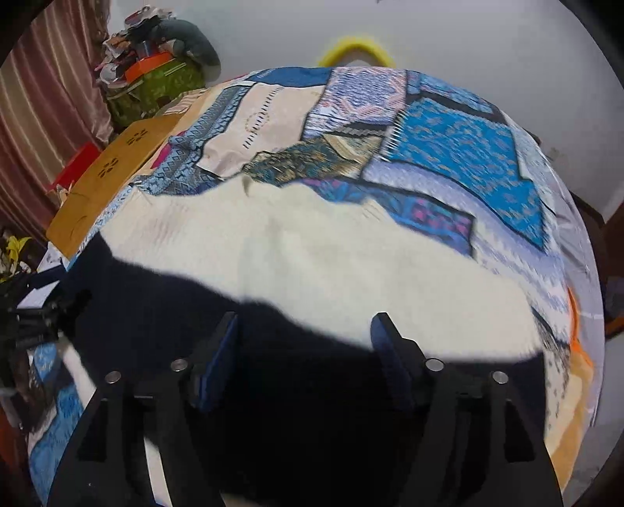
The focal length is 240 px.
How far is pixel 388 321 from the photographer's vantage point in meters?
0.10

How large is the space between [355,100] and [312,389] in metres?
0.46

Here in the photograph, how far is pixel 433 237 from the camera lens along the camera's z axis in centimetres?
18.5

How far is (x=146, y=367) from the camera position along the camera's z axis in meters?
0.11

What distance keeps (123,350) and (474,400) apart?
0.18 meters

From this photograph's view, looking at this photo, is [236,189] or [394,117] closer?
[236,189]

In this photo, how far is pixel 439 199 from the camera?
0.669ft

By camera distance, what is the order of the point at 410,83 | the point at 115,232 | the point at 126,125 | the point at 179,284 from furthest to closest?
the point at 126,125, the point at 410,83, the point at 115,232, the point at 179,284

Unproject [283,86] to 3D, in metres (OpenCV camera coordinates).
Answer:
(-0.048, -0.385, 0.438)

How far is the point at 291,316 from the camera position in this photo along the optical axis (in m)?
0.13

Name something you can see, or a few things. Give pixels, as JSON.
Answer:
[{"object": "yellow ring", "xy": [357, 45]}]

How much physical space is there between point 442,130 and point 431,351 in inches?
14.47

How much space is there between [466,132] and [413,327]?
1.263ft

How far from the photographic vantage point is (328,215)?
17.3cm

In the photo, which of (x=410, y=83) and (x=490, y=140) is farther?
(x=410, y=83)

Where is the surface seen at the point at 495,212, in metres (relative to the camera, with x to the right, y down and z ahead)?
(0.225, -0.055, 0.214)

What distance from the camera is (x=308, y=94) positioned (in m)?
0.41

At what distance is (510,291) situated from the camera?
12.5 centimetres
